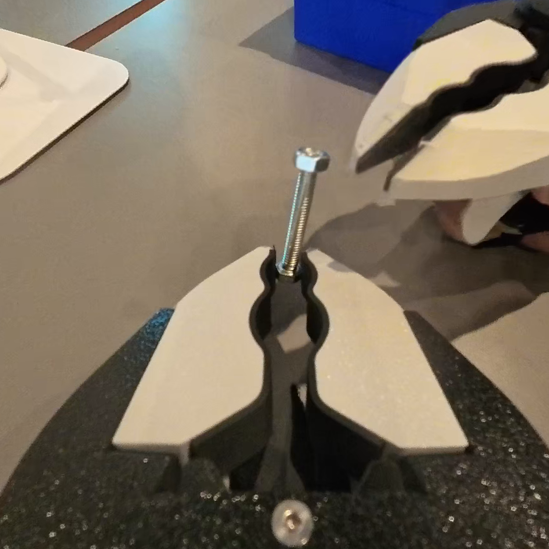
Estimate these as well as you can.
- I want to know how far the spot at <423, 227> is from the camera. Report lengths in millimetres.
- The depth is 220 mm.
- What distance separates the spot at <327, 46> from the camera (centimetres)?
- It's roughly 33.6 cm from the lens.
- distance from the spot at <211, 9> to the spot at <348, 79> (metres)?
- 0.185 m
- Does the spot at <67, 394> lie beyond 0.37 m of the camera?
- No.
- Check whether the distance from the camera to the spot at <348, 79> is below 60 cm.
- Yes.
